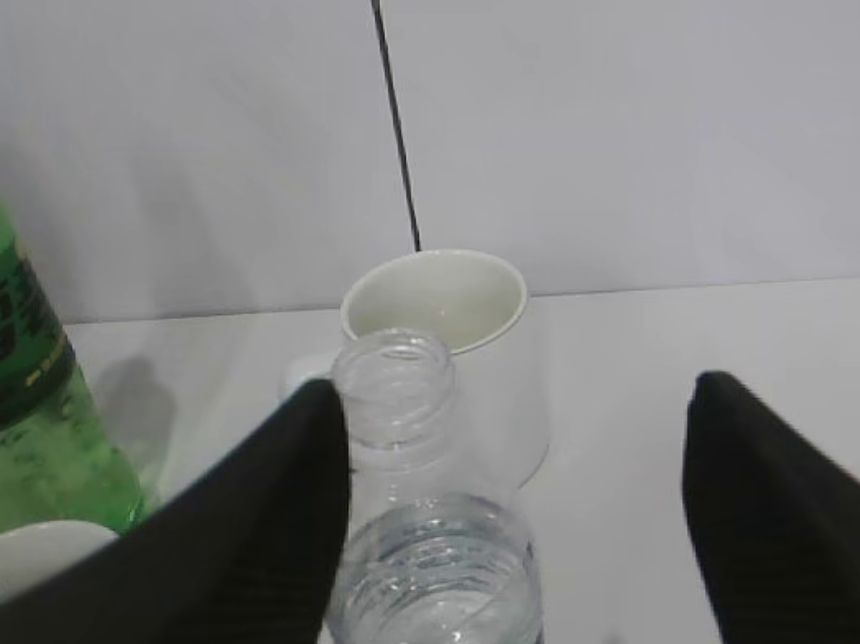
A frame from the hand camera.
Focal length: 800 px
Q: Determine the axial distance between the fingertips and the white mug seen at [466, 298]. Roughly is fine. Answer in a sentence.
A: The approach-axis offset between the TCP and the white mug seen at [466, 298] is 10 inches.
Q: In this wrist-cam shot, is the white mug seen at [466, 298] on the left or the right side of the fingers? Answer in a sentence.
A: Compared with the jaws, the white mug seen at [466, 298] is off to the left.
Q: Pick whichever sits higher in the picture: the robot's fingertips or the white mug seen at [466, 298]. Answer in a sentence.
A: In the picture, the white mug seen at [466, 298] appears higher than the robot's fingertips.
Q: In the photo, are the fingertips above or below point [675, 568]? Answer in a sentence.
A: The fingertips appear above point [675, 568] in the photo.
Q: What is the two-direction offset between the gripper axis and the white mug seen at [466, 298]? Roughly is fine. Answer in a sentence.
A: It's 1 inch to the left and 4 inches down in the gripper's frame.
